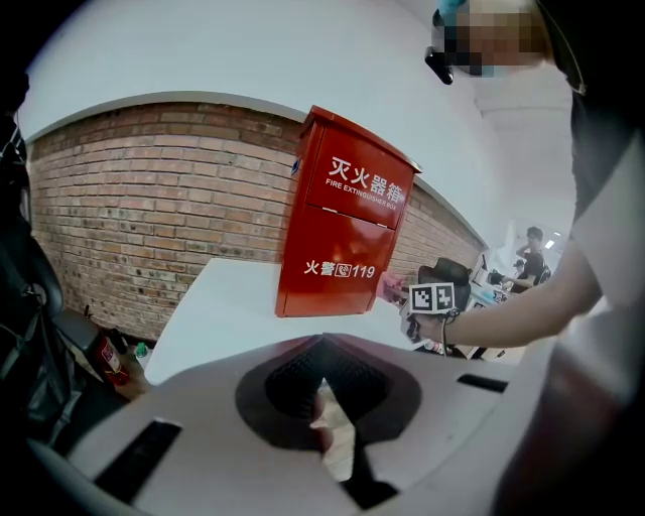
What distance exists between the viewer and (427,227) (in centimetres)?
112.9

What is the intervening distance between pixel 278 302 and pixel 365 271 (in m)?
0.262

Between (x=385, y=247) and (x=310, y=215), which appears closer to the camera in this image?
(x=310, y=215)

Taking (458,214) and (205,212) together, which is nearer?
(205,212)

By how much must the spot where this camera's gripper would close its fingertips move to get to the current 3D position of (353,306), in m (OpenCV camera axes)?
(0.099, 0.103, 0.372)

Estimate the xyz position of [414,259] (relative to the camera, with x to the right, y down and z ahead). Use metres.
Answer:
(0.815, 0.000, 1.202)

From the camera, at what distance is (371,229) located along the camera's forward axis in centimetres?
40.1

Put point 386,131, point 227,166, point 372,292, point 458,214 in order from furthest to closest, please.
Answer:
point 458,214
point 386,131
point 227,166
point 372,292

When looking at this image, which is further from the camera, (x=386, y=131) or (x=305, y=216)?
(x=386, y=131)

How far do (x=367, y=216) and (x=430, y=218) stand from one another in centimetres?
111.5

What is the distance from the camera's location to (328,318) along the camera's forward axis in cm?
45.6

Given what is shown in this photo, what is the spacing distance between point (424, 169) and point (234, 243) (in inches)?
45.58

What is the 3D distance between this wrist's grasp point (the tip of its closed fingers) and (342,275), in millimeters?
314

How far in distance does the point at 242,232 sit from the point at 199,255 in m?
0.248

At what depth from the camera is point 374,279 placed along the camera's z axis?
469 millimetres

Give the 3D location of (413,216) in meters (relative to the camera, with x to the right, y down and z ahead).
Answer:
(0.699, -0.327, 1.021)

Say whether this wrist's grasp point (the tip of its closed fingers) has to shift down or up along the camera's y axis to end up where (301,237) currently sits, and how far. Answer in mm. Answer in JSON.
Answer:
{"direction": "up", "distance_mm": 104}

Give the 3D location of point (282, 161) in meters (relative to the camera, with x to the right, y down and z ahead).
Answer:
(-0.174, -0.449, 0.618)

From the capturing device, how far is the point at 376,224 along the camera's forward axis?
15.75 inches

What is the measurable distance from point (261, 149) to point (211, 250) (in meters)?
0.521

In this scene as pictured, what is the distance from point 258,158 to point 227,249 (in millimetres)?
444

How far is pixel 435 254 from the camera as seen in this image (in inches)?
51.84

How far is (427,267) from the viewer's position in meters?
1.126

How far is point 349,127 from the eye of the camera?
0.278 m

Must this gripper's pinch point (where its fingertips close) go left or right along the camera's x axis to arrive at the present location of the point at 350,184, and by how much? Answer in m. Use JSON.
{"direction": "right", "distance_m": 0.062}

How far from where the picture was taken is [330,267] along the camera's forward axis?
39.7 cm

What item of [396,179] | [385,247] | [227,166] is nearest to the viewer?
[396,179]
